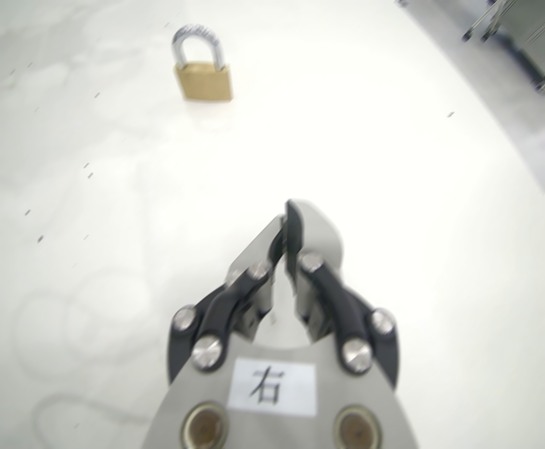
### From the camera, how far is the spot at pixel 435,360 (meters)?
0.15 metres.

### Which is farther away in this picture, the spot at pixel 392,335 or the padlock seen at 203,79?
The padlock seen at 203,79.

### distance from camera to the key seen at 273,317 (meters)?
0.14 metres.

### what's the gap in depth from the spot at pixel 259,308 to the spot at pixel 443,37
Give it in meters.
1.51 metres.

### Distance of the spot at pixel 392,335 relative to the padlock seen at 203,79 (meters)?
0.22 metres.

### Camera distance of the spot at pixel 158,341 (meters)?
0.13 metres.

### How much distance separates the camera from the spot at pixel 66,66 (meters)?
0.20 metres.

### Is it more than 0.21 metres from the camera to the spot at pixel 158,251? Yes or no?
No.

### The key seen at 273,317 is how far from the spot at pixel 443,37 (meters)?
2.60 metres.

